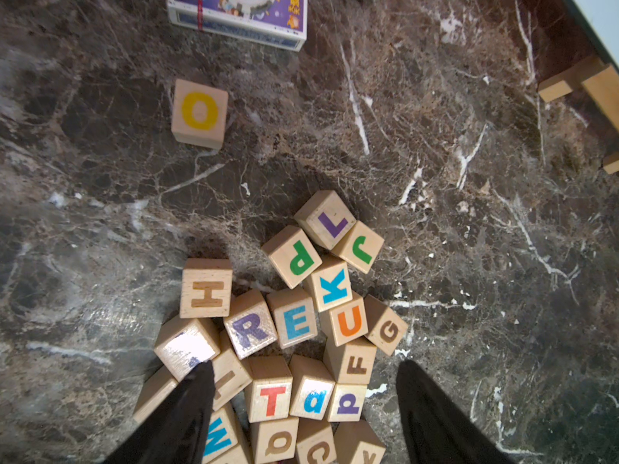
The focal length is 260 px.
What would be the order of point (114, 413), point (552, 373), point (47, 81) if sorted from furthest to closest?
1. point (552, 373)
2. point (114, 413)
3. point (47, 81)

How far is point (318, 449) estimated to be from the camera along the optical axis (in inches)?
8.04

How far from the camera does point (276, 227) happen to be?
0.205 metres

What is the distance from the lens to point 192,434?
8.1cm

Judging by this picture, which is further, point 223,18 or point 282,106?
point 282,106

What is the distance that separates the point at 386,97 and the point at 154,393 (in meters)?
0.268

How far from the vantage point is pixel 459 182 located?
268 millimetres

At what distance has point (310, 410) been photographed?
199 millimetres

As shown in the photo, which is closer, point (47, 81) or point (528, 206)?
point (47, 81)

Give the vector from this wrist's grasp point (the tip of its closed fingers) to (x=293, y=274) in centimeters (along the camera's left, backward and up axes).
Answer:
(0.9, -8.6, 2.0)

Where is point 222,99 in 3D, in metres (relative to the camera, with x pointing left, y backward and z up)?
(0.053, -0.154, 0.075)

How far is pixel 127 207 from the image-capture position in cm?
16.7

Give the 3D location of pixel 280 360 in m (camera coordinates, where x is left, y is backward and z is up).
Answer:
(0.024, -0.210, -0.096)

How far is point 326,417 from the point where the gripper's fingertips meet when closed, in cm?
14.2

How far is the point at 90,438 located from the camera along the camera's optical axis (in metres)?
0.174

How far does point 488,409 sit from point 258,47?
0.430 m

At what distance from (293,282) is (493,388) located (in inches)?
11.93

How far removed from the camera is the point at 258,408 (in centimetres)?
18.3

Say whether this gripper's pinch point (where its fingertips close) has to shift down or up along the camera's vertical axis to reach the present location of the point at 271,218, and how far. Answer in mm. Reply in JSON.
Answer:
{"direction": "up", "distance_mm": 58}

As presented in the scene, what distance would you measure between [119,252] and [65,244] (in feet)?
0.096

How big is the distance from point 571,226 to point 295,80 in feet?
1.276

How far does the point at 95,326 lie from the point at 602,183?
1.884 feet

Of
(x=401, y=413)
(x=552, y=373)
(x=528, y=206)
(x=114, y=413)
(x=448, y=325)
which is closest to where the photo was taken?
(x=401, y=413)

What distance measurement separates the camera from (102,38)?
15.2 centimetres

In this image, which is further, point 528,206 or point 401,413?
point 528,206

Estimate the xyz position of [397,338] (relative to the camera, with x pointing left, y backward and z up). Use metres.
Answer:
(-0.073, -0.222, -0.083)

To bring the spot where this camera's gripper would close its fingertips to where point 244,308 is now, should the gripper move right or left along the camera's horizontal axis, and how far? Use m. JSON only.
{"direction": "left", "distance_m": 0.041}
